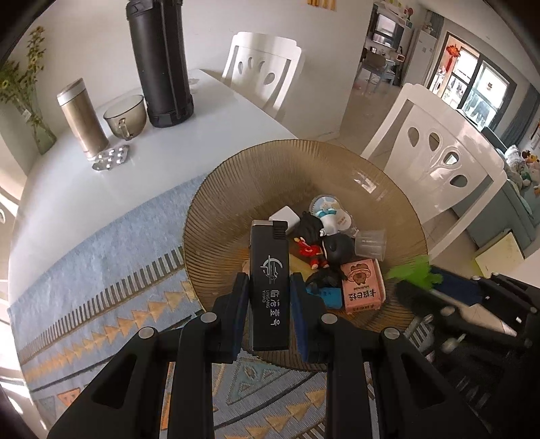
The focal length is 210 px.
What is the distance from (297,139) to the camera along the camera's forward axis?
0.26m

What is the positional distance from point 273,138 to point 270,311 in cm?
34.3

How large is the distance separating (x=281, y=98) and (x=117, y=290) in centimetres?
56.1

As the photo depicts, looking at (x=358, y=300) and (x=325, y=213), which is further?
(x=325, y=213)

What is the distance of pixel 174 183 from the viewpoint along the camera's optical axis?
0.30 m

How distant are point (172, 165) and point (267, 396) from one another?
0.37 m

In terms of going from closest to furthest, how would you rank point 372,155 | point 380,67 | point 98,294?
point 98,294
point 372,155
point 380,67

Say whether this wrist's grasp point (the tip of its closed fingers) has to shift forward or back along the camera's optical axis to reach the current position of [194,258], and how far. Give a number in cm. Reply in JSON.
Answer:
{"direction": "forward", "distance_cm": 4.7}

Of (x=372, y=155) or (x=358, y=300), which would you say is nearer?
(x=358, y=300)

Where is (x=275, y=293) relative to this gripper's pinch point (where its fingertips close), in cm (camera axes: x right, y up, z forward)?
(0.5, -0.3, -1.7)

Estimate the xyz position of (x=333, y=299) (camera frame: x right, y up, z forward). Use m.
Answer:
(0.072, -0.080, 0.209)

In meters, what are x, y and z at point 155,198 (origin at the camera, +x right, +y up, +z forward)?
(-0.170, 0.042, 0.282)

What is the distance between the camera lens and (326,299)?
0.688ft

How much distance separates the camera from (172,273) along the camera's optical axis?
22.9 centimetres

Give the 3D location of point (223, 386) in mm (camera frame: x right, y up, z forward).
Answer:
(-47, -170, 168)

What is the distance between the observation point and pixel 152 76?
275 mm

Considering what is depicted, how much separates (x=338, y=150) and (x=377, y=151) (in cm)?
37.0

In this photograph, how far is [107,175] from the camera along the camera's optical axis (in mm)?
311

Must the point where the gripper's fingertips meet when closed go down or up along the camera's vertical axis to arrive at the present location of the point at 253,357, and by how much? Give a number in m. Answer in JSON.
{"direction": "down", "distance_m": 0.105}

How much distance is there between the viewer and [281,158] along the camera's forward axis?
26.5 cm

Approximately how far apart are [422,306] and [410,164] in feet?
1.67

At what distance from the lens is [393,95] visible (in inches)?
110.29

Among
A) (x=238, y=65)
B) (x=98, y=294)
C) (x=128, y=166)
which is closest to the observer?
(x=98, y=294)

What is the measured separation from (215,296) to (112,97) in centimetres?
85.8

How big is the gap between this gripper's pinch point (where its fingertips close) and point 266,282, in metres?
0.02

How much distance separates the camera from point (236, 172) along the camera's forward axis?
240mm
